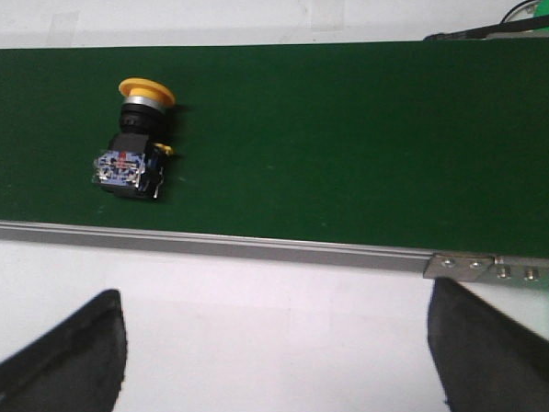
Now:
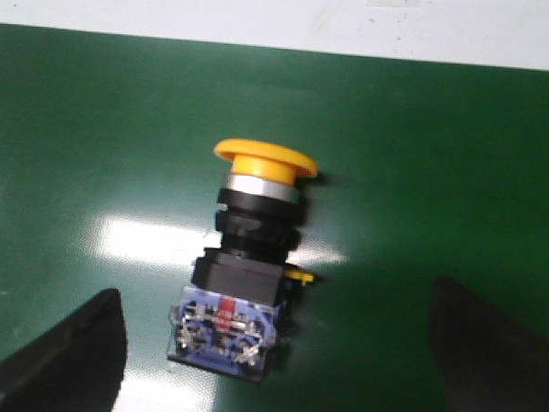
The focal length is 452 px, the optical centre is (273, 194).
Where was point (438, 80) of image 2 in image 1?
[340, 53]
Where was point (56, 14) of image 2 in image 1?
hidden
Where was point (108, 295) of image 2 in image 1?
on the gripper
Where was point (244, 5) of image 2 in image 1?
[233, 37]
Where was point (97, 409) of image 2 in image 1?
on the gripper
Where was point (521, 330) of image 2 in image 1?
on the gripper
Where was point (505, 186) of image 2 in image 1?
[378, 102]
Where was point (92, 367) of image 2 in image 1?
on the gripper
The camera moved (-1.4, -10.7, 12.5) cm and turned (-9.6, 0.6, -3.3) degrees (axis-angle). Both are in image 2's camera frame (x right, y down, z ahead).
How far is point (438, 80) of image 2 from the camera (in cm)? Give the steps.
Match in image 1: (340, 53)
Lens distortion: small
With the camera's turn undone = (340, 53) rotated by (9.6, -0.6, 3.3) degrees = (350, -31)
Parallax in y = -31 - 80 = -111 px
Pixels from centre = -31 - 194 = -225 px
Depth = (focal length × move down - pixels from centre × move ahead) / parallax = (452 × (-10.7) - (-225) × 12.5) / (-111) = (-4836.4 - (-2812.5)) / (-111) = -2023.9 / (-111) = 18.2 cm
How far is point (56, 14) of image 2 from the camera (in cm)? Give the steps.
Match in image 1: hidden, so can't triangulate
Estimated depth ≈ 29.3 cm
